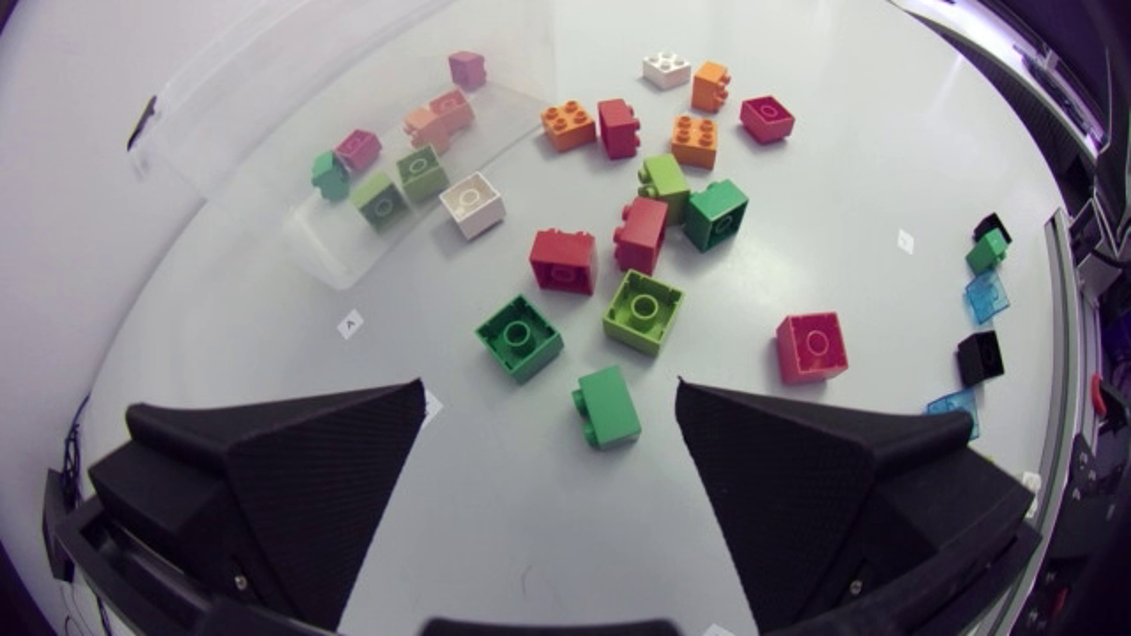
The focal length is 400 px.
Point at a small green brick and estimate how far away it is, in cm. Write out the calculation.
Location: (607, 405)
Endpoints: (581, 417), (632, 401)
Size in pixels = sqrt((632 - 581)^2 + (417 - 401)^2) = 53 px
Actual size ≈ 2.3 cm
Depth = focal length * actual size / size in pixels = 400 * 2.3 / 53 = 17.4 cm
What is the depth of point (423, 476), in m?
0.19
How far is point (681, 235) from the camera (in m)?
0.23
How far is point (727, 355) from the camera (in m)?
0.20
